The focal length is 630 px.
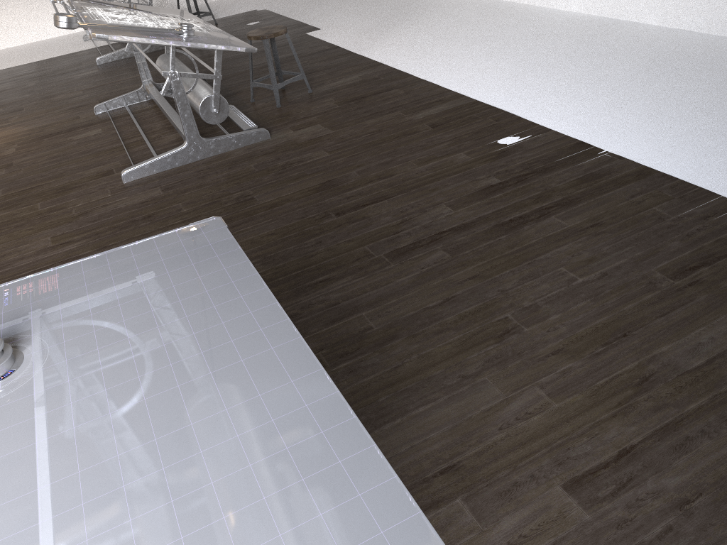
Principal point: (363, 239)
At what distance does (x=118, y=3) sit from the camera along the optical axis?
511 cm

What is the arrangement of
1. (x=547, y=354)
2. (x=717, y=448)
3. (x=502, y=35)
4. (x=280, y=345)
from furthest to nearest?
(x=502, y=35), (x=547, y=354), (x=717, y=448), (x=280, y=345)

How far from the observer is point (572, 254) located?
8.43 ft

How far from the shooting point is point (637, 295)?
229cm

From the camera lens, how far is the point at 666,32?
498 centimetres

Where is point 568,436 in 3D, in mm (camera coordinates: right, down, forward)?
(587, 565, 1800)

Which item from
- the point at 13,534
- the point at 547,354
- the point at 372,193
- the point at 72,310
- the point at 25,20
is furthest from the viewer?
the point at 25,20

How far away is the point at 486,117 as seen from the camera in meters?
3.98

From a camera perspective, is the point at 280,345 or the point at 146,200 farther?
the point at 146,200

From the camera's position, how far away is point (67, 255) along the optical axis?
319 centimetres

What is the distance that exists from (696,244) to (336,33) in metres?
4.92

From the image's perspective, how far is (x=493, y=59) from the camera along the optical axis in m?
5.01

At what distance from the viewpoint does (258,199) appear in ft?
11.3

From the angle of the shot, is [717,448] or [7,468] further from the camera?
[717,448]

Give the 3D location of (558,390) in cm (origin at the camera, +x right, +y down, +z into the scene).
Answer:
(61, 47, 195)

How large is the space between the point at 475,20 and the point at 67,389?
5890 mm

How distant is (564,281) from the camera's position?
2.42m

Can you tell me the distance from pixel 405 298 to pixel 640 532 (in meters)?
1.18

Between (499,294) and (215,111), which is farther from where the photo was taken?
(215,111)

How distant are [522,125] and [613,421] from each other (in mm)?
2330

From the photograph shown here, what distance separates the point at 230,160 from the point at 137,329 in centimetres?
287

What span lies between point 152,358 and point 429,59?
15.0 feet

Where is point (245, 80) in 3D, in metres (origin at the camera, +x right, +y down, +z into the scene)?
(-1.04, -1.40, 5.54)
